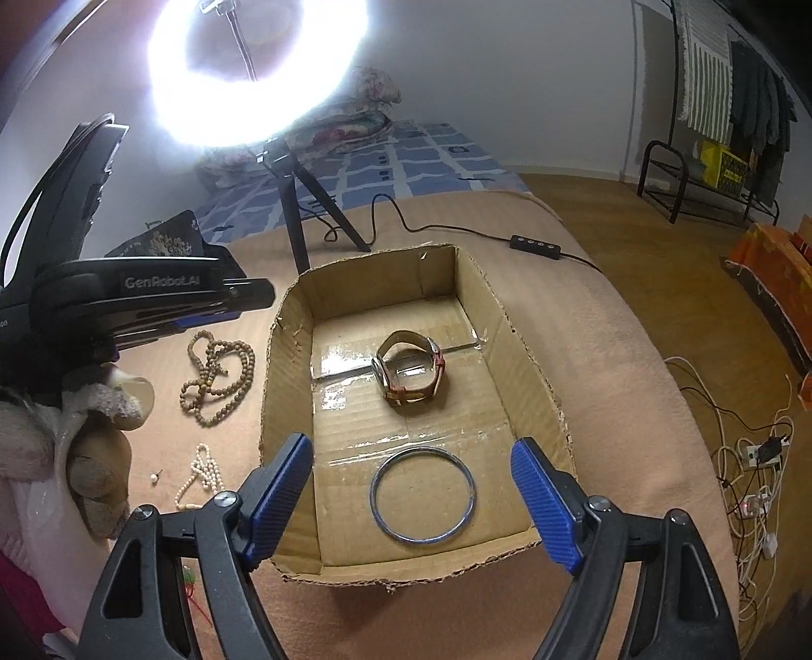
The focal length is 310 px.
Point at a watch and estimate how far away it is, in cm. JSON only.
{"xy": [396, 393], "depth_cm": 23.2}
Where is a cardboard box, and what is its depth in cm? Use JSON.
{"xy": [339, 310], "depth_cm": 31.3}
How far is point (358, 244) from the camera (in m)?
0.41
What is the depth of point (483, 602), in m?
0.15
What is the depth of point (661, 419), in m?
0.21
